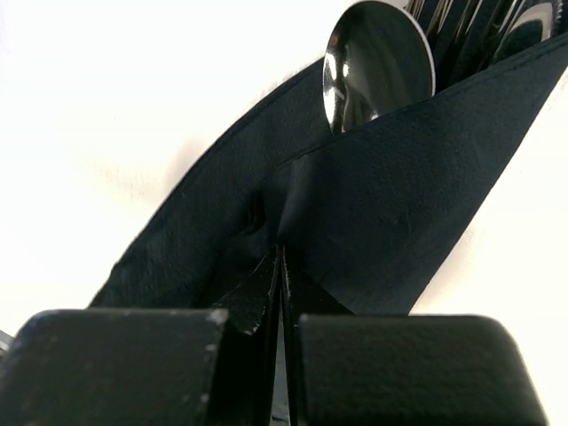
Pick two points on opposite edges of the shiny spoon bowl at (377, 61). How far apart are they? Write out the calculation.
True size: about 3.1 cm
Opposite edges: (323, 78), (424, 37)
Size in the image = sqrt((424 - 323)^2 + (78 - 37)^2) = 109 px
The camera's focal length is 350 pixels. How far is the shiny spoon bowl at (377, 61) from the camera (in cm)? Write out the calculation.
Depth = focal length * true size / size in the image = 350 * 3.1 / 109 = 10.0 cm
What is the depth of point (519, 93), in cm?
9.7
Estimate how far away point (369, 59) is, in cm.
10.6
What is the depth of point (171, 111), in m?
0.145
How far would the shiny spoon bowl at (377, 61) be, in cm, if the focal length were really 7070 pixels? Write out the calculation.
Depth = focal length * true size / size in the image = 7070 * 3.1 / 109 = 201.1 cm
